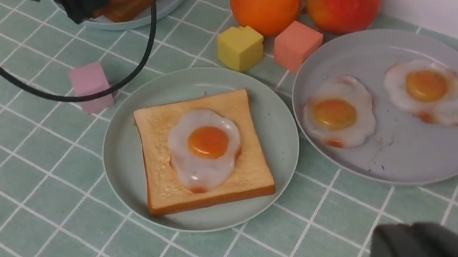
[request] Please state which is bigger in real life, the egg near (339, 120) or the toast near (248, 184).
a. the egg
b. the toast
[reply] b. the toast
[request] Does the plate near (199, 82) have a width smaller than 0.09 meters?
a. No
b. Yes
[reply] a. No
[request] Would a person carrying the egg near (339, 120) over to the toast near (248, 184) have to move it toward the right or the left side of the photo?
a. right
b. left
[reply] b. left
